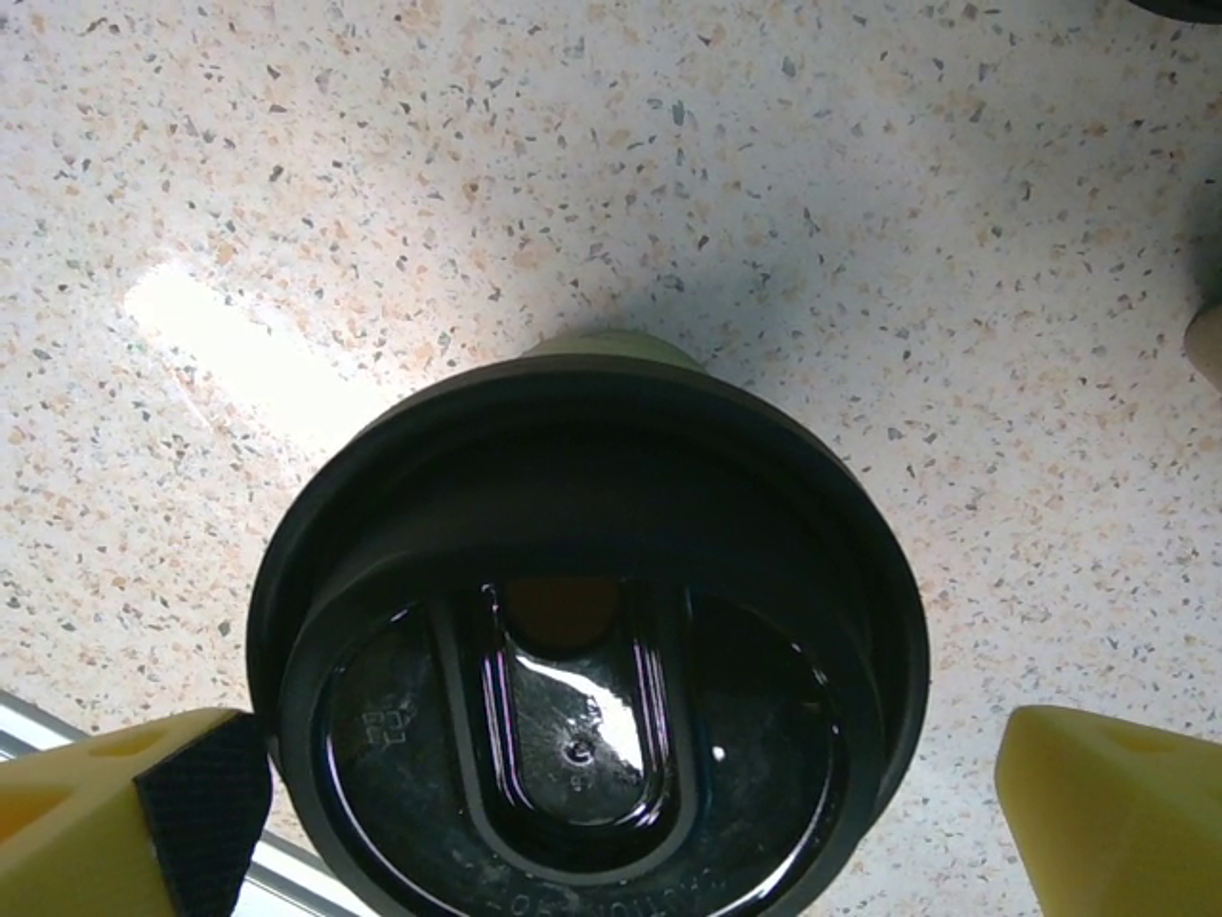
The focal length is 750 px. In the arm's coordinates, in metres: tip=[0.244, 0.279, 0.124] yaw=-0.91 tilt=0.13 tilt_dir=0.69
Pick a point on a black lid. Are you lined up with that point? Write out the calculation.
Black lid: at (587, 648)
Where the gripper would land: (624, 744)
Gap right in the picture ≈ -0.005 m
Gap up in the picture ≈ 0.015 m
Picture right, in the arm's axes = (cos(yaw), sin(yaw)) = (cos(-0.91), sin(-0.91)) = (0.614, -0.790)
Picture up, in the arm's axes = (-sin(yaw), cos(yaw)) = (0.790, 0.614)
Move = gap right × picture right + gap up × picture up = -0.005 × (0.614, -0.790) + 0.015 × (0.790, 0.614) = (0.009, 0.013) m
New position = tip + move = (0.244, 0.279) + (0.009, 0.013) = (0.253, 0.292) m
Distance to move = √(0.009² + 0.013²) = 0.016 m
Lined up (within 0.02 m)? 0.016 < 0.02, so yes
